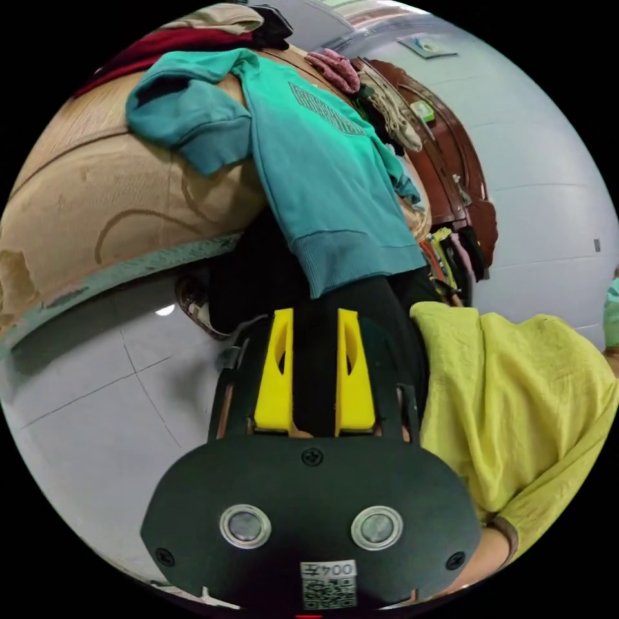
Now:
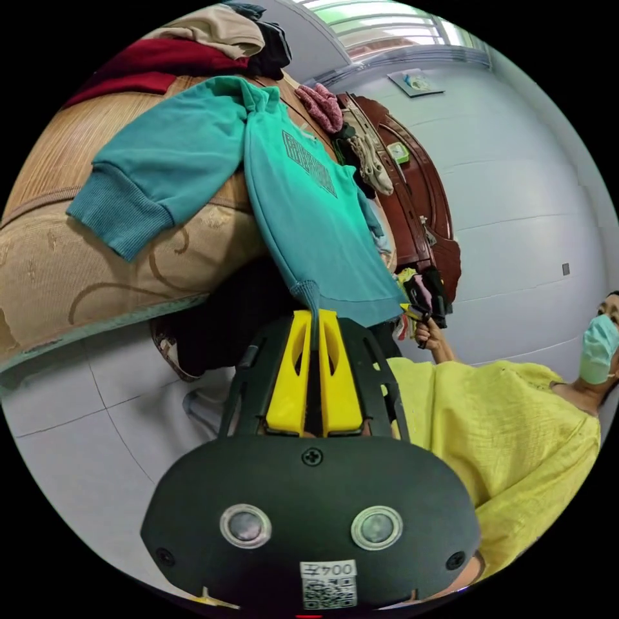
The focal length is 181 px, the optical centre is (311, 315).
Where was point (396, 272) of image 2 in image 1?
[431, 231]
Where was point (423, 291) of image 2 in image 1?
[460, 250]
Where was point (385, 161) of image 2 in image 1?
[411, 119]
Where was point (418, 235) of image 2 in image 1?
[452, 194]
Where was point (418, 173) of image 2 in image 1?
[447, 132]
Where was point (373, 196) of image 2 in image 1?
[402, 154]
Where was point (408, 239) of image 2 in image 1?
[442, 198]
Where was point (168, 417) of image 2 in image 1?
[201, 377]
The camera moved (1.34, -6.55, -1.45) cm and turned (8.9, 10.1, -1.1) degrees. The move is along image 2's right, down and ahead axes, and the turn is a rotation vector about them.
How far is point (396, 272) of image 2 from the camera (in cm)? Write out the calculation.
In image 1: (431, 231)
Lens distortion: too large to triangulate
Estimated depth ~ 119.4 cm
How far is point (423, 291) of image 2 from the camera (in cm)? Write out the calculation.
In image 1: (460, 250)
Lens distortion: too large to triangulate
Estimated depth ~ 92.7 cm
